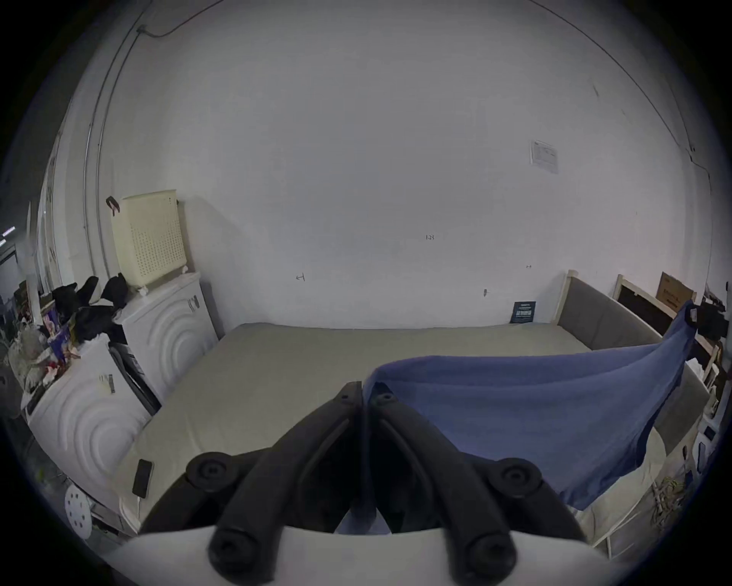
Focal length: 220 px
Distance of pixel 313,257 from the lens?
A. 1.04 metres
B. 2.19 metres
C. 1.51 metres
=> A.
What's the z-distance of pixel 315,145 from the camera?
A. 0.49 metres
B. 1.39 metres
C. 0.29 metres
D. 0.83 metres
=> D.
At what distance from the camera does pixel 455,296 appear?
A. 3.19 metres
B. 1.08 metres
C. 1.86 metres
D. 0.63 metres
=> B.
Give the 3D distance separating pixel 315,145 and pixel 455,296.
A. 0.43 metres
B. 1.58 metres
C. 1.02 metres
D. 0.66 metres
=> C.
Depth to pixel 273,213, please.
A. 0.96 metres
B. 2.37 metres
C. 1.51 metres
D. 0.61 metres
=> A.
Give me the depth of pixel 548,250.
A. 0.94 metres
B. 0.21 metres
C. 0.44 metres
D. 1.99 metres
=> A.
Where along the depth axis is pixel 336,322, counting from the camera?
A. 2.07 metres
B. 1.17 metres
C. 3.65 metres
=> B.
